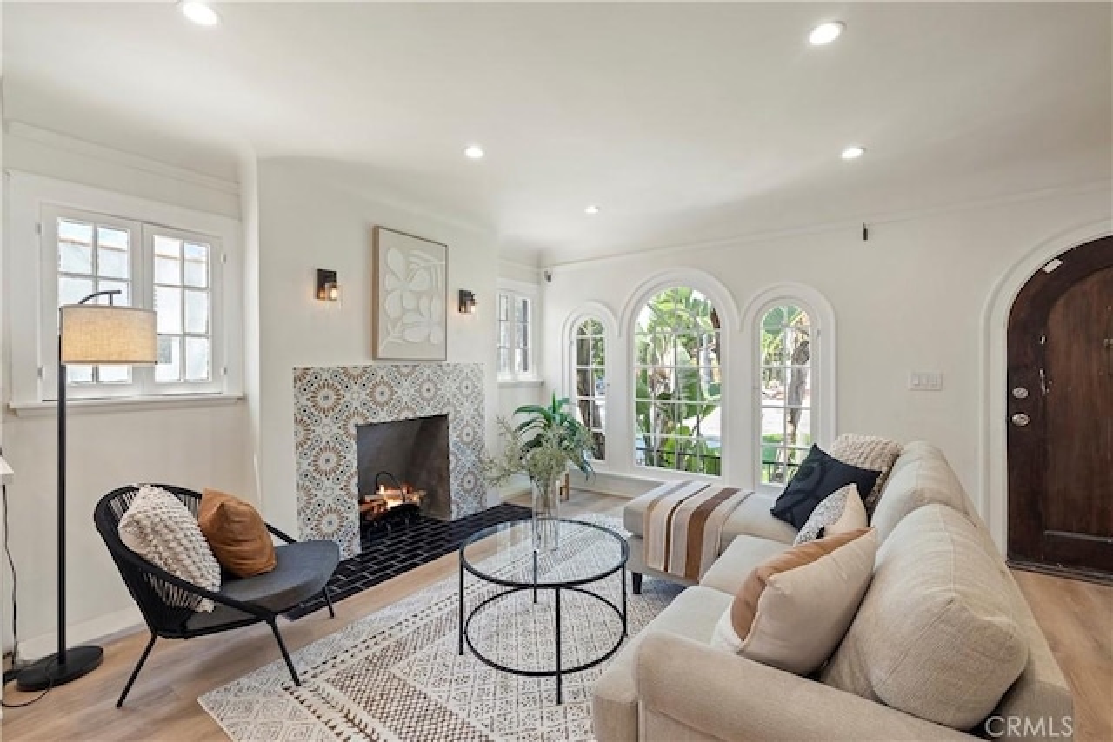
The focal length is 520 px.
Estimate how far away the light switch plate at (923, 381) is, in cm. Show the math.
Endpoints: (908, 381), (942, 381)
Actual span ~ 24.3 cm
Span in pixels = 942 - 908 = 34 px
Distance = focal length * actual span / span in pixels = 520 * 24.3 / 34 = 371.6 cm
